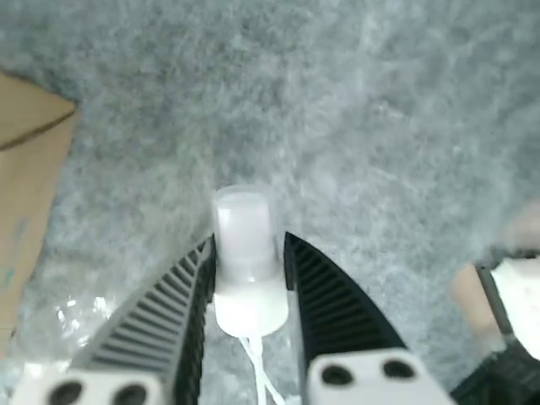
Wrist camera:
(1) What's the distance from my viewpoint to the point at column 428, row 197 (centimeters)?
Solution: about 15.1 cm
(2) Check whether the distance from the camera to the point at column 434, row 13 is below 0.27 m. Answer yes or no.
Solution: yes
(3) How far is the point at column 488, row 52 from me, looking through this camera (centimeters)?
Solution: about 12.4 cm
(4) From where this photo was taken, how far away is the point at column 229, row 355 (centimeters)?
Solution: about 19.6 cm
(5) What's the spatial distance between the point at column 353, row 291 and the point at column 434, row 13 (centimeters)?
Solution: about 8.9 cm
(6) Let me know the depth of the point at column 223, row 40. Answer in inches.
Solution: about 4.8 in
